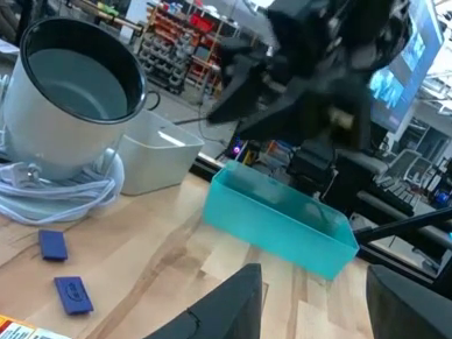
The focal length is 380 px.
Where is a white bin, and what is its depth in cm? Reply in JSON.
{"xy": [159, 149], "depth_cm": 54.7}
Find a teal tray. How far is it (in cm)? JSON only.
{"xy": [258, 209], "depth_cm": 56.5}
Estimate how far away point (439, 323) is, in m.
0.07
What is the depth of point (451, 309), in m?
0.08
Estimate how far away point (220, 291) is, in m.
0.09
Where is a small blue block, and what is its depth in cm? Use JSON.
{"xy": [71, 290], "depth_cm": 29.7}
